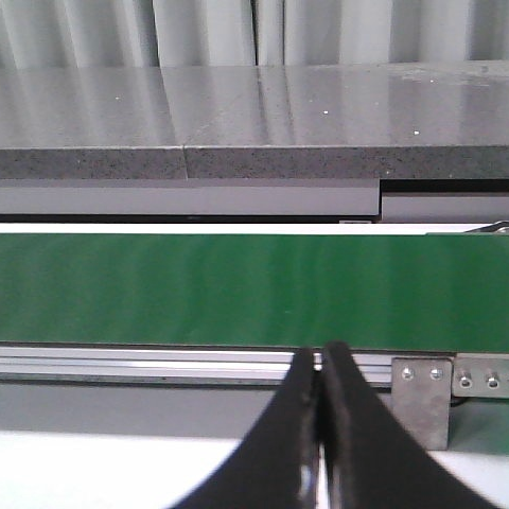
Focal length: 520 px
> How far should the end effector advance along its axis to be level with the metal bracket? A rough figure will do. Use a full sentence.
Depth-wise, along the approach, the metal bracket lies in front of the fingers by 153 millimeters.
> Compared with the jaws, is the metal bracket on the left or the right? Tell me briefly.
The metal bracket is positioned to the gripper's right.
